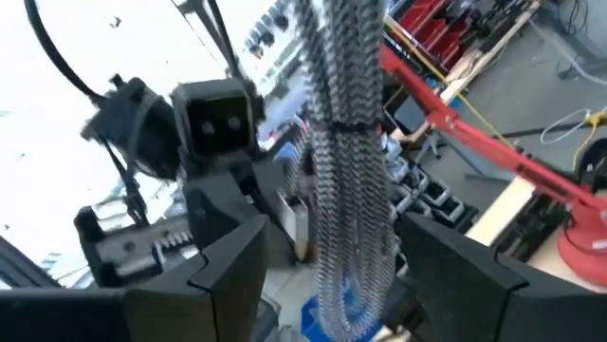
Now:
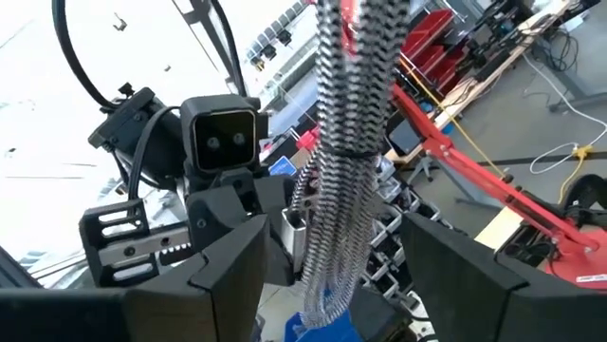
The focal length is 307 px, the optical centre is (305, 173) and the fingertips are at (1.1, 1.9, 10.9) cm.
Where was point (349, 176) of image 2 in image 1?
[344, 155]
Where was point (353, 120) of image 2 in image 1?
[336, 86]
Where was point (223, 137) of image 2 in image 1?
[217, 121]
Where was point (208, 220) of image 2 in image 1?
[206, 209]
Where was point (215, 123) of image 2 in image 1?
[208, 107]
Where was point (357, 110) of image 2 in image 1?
[339, 74]
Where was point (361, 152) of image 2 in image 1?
[353, 124]
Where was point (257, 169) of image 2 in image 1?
[256, 154]
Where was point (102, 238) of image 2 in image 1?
[100, 234]
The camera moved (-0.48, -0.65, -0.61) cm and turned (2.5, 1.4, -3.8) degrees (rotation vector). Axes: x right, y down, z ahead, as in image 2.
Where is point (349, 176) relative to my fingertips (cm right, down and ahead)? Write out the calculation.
Match in image 1: (344, 155)
Lens distortion: small
Corrected for the turn = (344, 155) rotated by (-2.5, -1.4, 3.8) degrees = (337, 171)
Parallax in x = 337 − 349 = -12 px
Pixels from centre = 337 − 305 = 32 px
Depth = (focal length × move right − pixels from centre × move ahead) ÷ parallax = (307 × (-0.48) − 32 × (-0.61)) ÷ (-12) = (-147.36 − (-19.52)) ÷ (-12) = -127.84 ÷ (-12) = 10.7 cm
Right of the camera = (x − centre x) × depth ÷ focal length = (349 − 305) × 10.7 ÷ 307 = 1.5 cm
Down from the camera = (y − centre y) × depth ÷ focal length = (176 − 173) × 10.7 ÷ 307 = 0.1 cm
From the fingertips = (right, down, depth) − fingertips = (1.5, 0.1, 10.7) − (1.1, 1.9, 10.9) = (0.4, -1.8, -0.2) cm
Would the fingertips close on that exact spot? maybe
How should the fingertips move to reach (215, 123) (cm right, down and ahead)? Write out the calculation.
Match in image 1: (208, 107)
Lens distortion: small
Corrected for the turn = (208, 107) rotated by (-2.5, -1.4, 3.8) degrees = (205, 114)
Parallax in x = 205 − 215 = -10 px
Pixels from centre = 205 − 305 = -100 px
Depth = (focal length × move right − pixels from centre × move ahead) ÷ parallax = (307 × (-0.48) − (-100) × (-0.61)) ÷ (-10) = (-147.36 − 61) ÷ (-10) = -208.36 ÷ (-10) = 20.8 cm
Right of the camera = (x − centre x) × depth ÷ focal length = (215 − 305) × 20.8 ÷ 307 = -6.1 cm
Down from the camera = (y − centre y) × depth ÷ focal length = (123 − 173) × 20.8 ÷ 307 = -3.4 cm
From the fingertips = (right, down, depth) − fingertips = (-6.1, -3.4, 20.8) − (1.1, 1.9, 10.9) = (-7.2, -5.3, 9.9) cm
Would the fingertips close on that exact spot? no
